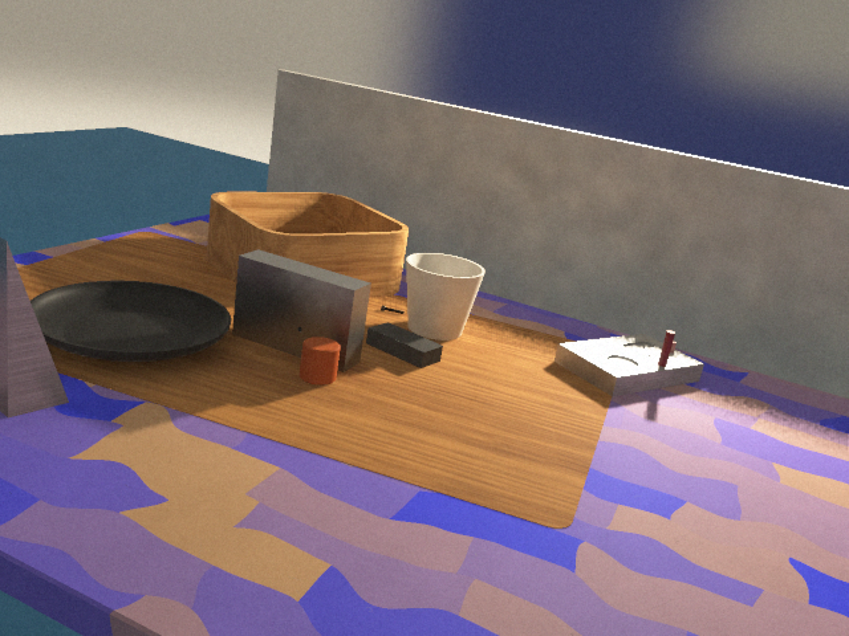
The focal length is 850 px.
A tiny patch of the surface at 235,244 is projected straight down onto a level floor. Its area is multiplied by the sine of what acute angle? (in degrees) 0°
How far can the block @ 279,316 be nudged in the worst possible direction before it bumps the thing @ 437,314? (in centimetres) 10 centimetres
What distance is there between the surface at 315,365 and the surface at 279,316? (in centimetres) 9 centimetres
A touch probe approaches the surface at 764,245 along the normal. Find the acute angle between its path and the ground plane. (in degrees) 0°
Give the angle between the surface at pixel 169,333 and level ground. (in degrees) 0°
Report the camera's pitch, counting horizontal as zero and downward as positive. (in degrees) 20°
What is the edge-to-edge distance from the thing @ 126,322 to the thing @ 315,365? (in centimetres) 8 centimetres
